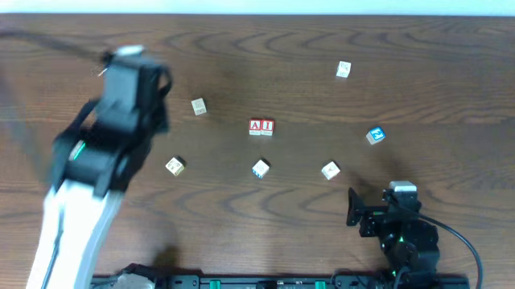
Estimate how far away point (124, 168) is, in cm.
39.5
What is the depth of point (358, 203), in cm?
72.1
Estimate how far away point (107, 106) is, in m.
0.429
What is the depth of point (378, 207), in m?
0.715
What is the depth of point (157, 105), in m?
0.559
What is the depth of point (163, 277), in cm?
72.3
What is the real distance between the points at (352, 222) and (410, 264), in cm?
15.3
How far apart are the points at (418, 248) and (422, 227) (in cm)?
4.3
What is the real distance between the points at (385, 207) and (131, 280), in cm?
49.0
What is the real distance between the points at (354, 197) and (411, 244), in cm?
17.5
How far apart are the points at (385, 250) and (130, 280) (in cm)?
46.3
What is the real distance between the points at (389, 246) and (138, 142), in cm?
50.3
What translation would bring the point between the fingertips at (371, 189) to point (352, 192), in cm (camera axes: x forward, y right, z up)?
-3.1, -5.0, -0.3
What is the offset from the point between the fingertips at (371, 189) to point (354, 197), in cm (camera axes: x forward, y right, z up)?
-5.2, -5.0, -1.0
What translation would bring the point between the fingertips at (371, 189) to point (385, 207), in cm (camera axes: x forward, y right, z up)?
-8.1, 0.2, -2.6
